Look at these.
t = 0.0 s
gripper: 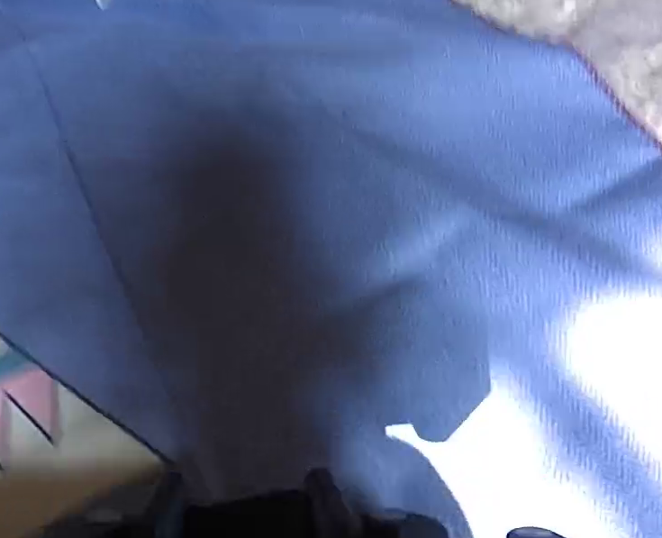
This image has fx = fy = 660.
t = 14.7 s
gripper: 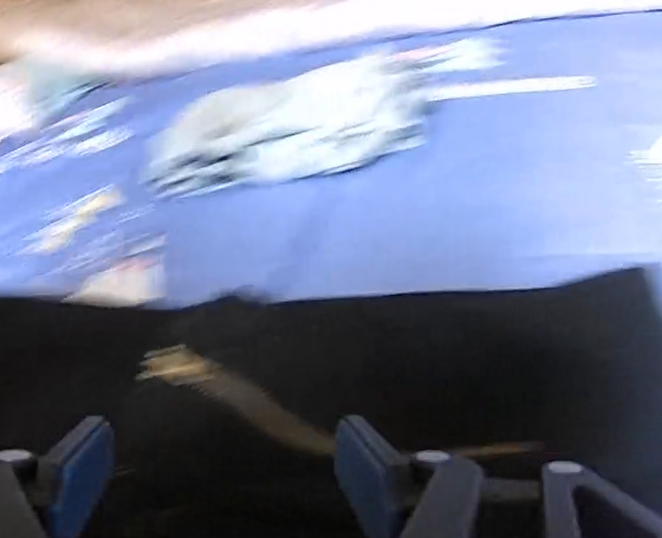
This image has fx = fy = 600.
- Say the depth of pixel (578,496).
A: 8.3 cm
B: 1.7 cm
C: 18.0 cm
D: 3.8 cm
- A
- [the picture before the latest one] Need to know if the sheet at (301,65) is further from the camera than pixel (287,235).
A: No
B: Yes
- B
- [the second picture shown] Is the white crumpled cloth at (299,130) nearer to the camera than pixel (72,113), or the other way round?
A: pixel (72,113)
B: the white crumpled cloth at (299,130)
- B
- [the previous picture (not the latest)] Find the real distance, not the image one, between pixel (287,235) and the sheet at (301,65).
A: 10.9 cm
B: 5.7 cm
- A
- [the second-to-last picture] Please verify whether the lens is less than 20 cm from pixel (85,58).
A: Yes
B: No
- B
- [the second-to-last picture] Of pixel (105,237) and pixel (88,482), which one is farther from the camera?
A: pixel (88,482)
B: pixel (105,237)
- B
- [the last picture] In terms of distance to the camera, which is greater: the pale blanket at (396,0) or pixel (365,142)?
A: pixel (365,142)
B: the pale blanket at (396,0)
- B
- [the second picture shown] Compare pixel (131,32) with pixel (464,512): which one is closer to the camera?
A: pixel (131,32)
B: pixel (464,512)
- B
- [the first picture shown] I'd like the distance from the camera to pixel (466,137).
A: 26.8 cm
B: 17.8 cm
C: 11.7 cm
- A
